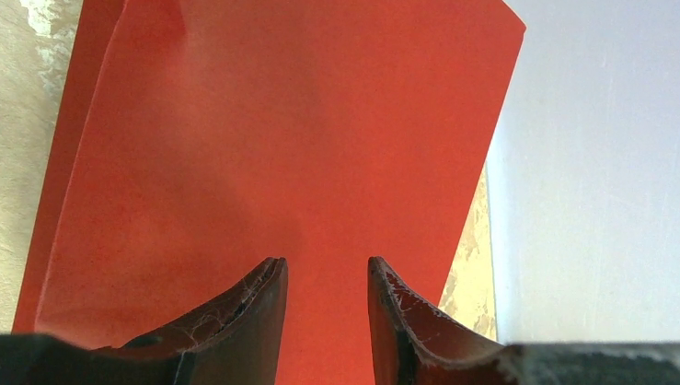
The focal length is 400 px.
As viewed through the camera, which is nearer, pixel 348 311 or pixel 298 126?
pixel 298 126

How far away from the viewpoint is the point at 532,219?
1.447ft

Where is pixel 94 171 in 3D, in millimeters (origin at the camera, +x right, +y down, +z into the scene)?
(-89, -7, 144)

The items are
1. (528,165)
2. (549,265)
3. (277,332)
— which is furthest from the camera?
(549,265)

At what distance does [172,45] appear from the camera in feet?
0.488

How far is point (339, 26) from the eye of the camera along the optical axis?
19.2 cm

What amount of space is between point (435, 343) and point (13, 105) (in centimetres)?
19.9

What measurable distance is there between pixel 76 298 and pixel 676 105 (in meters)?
0.400

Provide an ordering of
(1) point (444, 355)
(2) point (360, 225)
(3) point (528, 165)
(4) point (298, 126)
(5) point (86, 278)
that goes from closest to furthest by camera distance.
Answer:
1. (1) point (444, 355)
2. (5) point (86, 278)
3. (4) point (298, 126)
4. (2) point (360, 225)
5. (3) point (528, 165)

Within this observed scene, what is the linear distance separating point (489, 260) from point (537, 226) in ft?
0.236

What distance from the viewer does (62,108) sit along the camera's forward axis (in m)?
0.179

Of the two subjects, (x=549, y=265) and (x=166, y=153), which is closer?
(x=166, y=153)

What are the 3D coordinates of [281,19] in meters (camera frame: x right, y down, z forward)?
(-0.026, -0.075, 0.174)

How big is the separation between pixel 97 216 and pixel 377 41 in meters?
0.153

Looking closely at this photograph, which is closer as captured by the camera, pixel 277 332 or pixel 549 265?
pixel 277 332

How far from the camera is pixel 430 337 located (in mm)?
76

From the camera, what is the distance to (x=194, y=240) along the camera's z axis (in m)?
0.175

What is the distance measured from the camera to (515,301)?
517 mm

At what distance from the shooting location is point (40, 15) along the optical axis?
173 millimetres

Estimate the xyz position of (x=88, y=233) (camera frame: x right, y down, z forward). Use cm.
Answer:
(-9.4, 1.5, 14.9)

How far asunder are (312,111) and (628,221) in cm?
33.2

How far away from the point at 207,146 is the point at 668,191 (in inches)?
14.36

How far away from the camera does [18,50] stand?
0.170 m
